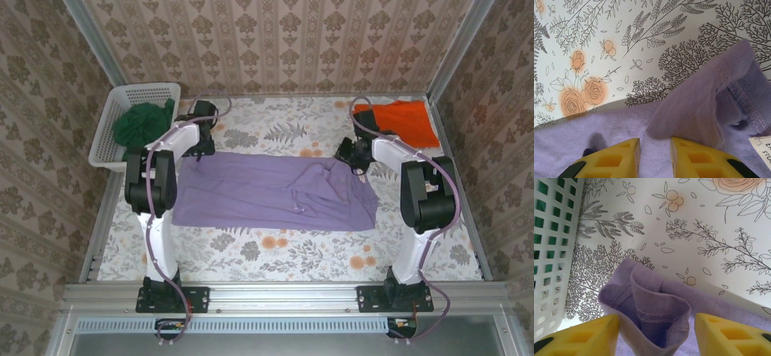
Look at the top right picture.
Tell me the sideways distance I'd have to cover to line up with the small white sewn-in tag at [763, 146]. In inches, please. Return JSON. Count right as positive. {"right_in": 3.0}
